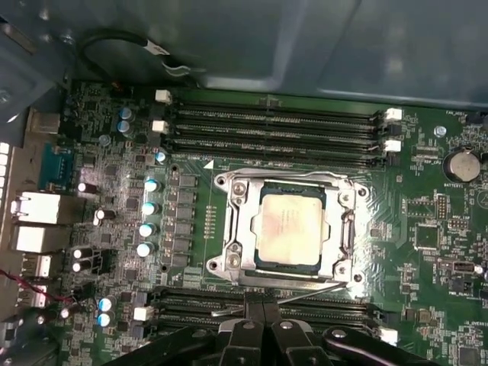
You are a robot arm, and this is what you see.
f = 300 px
**Question:** 1 centimetre of clearance, enough for the coin battery? True or false?
**Answer:** false

**Question:** Tell me how far into the scene the thin metal locking lever sits, measured from the camera. Give it in centimeters.
**Answer:** About 19.3 centimetres from the camera.

**Question:** What's the depth of the cpu cover in this frame? Give it in centimeters.
**Answer:** Close to 19.5 centimetres.

